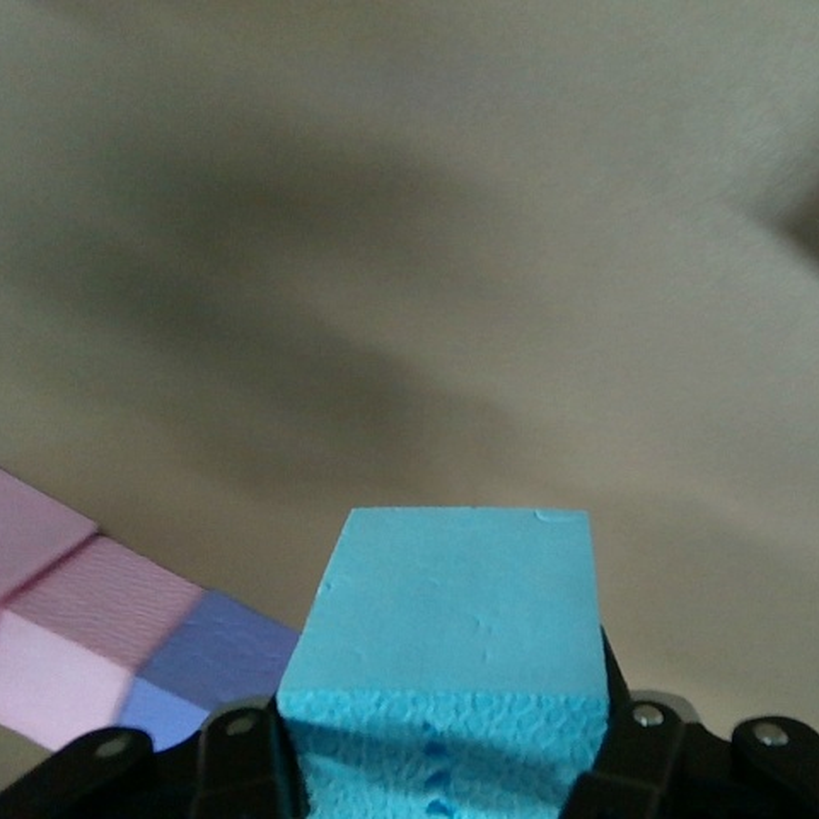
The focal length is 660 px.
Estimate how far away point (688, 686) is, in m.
0.31
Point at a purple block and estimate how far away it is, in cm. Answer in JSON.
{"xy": [226, 656], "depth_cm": 29.6}
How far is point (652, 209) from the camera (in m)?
0.25
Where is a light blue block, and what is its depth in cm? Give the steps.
Position in the image: (442, 691)
Edges: (290, 663), (603, 663)
Size in pixels = 603 - 290 = 313 px
Real size: about 5.6 cm
Depth = focal length * real size / size in pixels = 660 * 5.6 / 313 = 11.8 cm
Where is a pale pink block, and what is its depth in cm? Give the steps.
Position in the image: (70, 644)
Edges: (13, 598), (131, 680)
Size in pixels = sqrt((131 - 13)^2 + (680 - 598)^2) = 144 px
Real size: about 6.0 cm
Depth = focal length * real size / size in pixels = 660 * 6.0 / 144 = 27.5 cm
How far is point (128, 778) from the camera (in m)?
0.10
